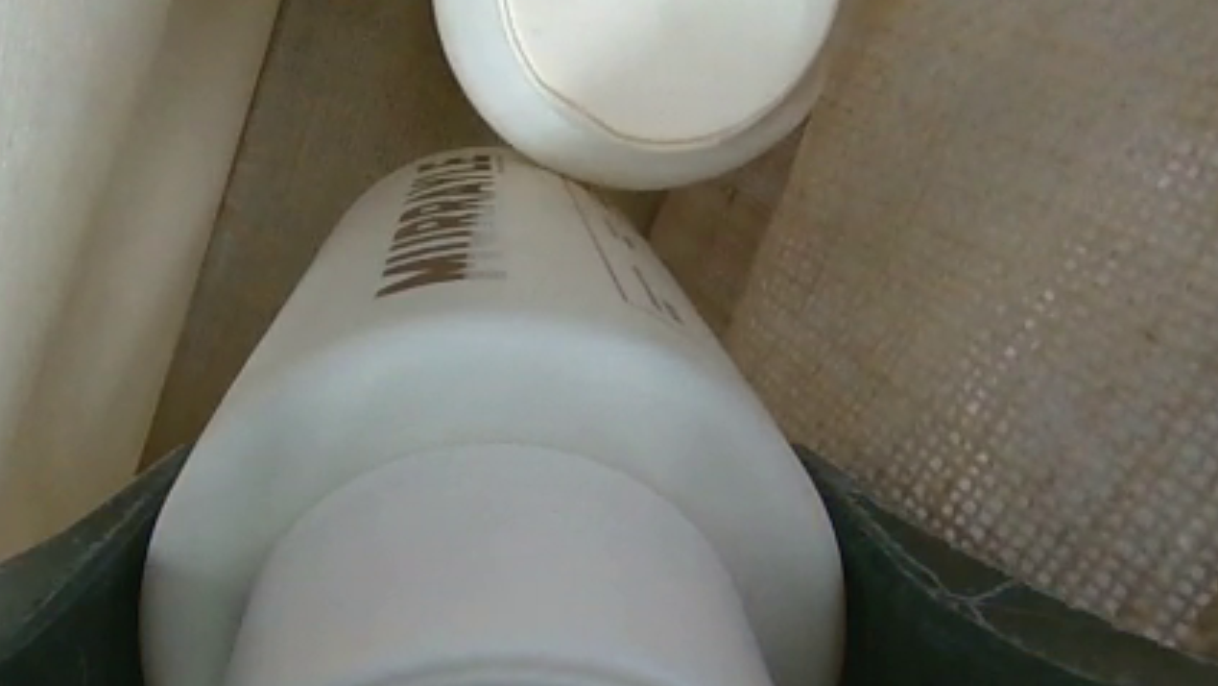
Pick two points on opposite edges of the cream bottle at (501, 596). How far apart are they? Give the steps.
Actual size ~ 6.7 cm
Opposite edges: (145, 596), (839, 596)
Size in the image = 839 - 145 = 694 px
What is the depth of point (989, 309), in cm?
13.4
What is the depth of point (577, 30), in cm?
15.1
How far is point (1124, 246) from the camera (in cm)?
11.9
